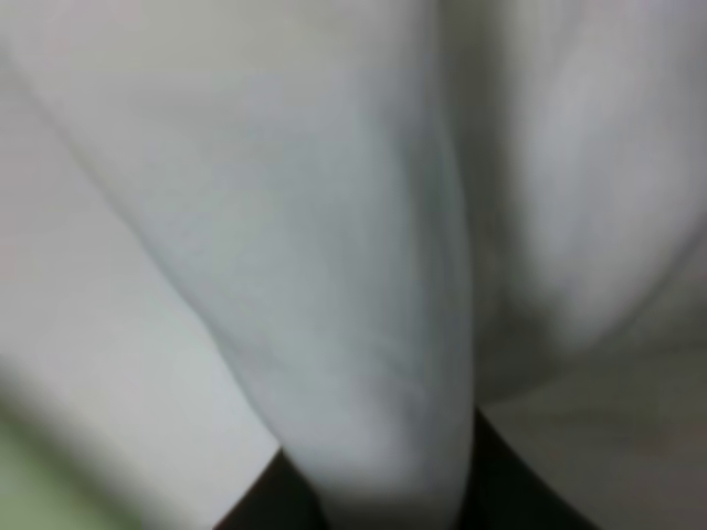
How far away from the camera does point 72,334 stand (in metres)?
0.148

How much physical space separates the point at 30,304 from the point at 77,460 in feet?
0.117

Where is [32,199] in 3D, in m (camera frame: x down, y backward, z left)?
(-0.014, -0.149, 0.070)

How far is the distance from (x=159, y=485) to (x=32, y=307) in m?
0.048

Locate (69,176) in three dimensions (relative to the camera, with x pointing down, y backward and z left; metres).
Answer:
(-0.019, -0.149, 0.062)

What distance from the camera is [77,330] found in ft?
0.486

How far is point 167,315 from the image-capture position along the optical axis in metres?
0.150

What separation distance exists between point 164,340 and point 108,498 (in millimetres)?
36

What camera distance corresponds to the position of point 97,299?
0.487ft

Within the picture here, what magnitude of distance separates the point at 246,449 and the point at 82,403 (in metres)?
0.037

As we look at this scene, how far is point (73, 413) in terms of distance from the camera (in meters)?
0.148

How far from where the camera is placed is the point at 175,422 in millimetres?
148

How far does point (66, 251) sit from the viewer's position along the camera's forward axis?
0.485ft

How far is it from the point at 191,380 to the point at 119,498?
0.097 ft

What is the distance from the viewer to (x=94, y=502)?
14.8 cm

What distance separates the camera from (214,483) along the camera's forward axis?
0.484 ft

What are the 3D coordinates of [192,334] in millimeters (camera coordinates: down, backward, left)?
(16, -150, 36)

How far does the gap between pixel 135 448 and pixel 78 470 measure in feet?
0.043
